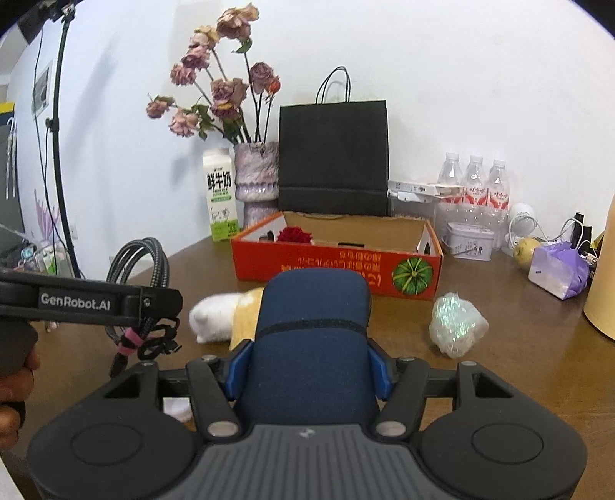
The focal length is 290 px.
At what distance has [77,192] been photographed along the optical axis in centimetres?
107.2

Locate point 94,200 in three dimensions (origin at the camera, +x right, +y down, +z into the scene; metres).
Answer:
(-1.011, -0.368, 1.038)

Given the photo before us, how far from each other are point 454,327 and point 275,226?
16.93 inches

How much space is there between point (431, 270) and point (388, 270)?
6.1cm

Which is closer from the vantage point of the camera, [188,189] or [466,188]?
[466,188]

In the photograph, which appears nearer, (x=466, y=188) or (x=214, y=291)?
(x=214, y=291)

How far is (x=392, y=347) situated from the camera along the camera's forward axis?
0.301 m

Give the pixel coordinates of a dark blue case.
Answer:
(313, 331)

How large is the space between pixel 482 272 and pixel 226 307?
0.464 metres

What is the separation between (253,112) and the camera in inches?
27.07

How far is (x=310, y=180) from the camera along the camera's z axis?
0.618 metres

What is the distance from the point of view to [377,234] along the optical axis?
594 millimetres

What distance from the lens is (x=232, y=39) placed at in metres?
0.604

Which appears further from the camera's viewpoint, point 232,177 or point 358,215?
point 232,177

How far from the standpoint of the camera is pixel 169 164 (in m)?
0.841

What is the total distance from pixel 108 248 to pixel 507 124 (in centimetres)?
158.7

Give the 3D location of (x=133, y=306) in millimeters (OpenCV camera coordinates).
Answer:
(-88, 14, 124)

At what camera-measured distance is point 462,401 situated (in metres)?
0.063
